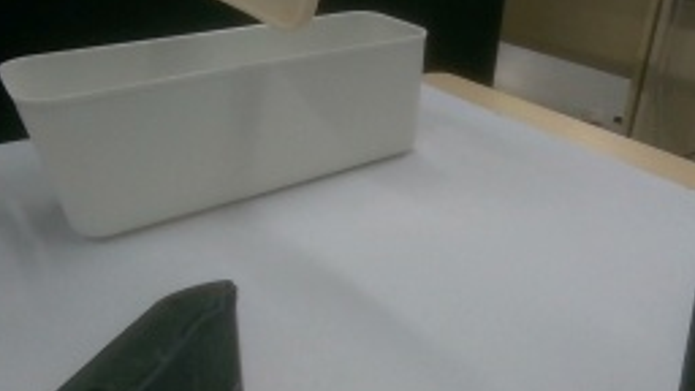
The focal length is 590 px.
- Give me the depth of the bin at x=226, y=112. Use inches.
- About 15 in from the camera.
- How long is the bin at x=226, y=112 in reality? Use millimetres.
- Estimated 252 mm.
